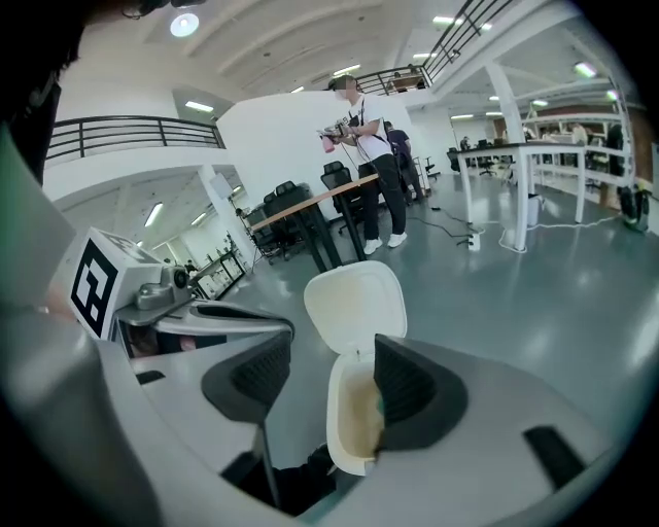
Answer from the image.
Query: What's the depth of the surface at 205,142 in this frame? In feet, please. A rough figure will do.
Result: It's about 8 feet away.
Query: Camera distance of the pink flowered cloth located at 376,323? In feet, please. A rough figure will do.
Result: I can't find the pink flowered cloth in this picture.
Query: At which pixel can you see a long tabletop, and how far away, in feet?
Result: 309,203, 2 feet
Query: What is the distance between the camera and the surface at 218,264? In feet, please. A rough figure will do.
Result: I'd estimate 8 feet.
